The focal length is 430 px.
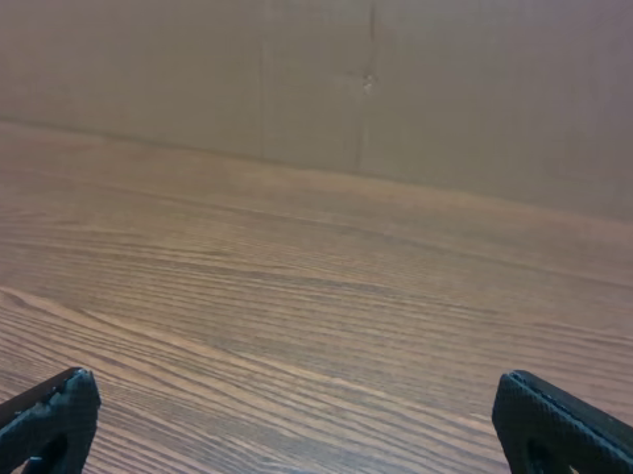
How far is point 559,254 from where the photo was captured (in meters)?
0.484

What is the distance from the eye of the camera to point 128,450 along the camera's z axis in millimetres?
256

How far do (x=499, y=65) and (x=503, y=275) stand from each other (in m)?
0.258

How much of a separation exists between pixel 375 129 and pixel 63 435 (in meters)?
0.565

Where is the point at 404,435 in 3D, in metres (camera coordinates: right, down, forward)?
(0.057, 0.129, 0.281)

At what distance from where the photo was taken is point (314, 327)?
0.360 meters

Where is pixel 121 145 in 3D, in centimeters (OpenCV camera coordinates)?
(-32.1, -15.1, 68.8)

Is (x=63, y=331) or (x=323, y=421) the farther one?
(x=63, y=331)

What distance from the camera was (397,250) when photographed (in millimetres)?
469

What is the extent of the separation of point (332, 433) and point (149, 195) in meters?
0.393

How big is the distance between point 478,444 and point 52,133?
78.2 centimetres

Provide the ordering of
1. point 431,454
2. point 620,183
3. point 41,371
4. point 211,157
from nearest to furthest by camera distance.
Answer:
1. point 431,454
2. point 41,371
3. point 620,183
4. point 211,157

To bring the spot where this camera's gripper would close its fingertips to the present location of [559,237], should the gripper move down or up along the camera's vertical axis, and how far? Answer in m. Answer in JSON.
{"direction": "up", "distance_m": 0.034}

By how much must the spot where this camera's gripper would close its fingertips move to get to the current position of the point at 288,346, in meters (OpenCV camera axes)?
(-0.018, 0.053, 0.244)

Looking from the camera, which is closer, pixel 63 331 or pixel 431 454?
pixel 431 454

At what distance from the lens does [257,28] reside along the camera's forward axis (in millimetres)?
568

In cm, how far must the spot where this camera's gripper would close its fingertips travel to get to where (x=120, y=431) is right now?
22.8

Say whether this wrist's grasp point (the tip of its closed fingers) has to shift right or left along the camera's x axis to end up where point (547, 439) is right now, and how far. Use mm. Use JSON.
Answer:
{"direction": "right", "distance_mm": 47}

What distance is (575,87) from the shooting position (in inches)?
20.07

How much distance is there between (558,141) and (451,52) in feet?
0.573

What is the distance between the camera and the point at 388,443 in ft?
0.904

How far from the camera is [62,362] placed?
0.308 metres

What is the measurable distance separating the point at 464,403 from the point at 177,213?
1.207 ft

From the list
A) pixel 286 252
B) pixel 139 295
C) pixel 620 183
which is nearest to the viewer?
pixel 139 295

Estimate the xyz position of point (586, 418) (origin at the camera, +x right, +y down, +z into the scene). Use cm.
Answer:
(4.4, 3.0, 7.1)

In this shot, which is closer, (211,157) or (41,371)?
(41,371)

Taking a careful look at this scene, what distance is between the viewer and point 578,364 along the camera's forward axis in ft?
1.132
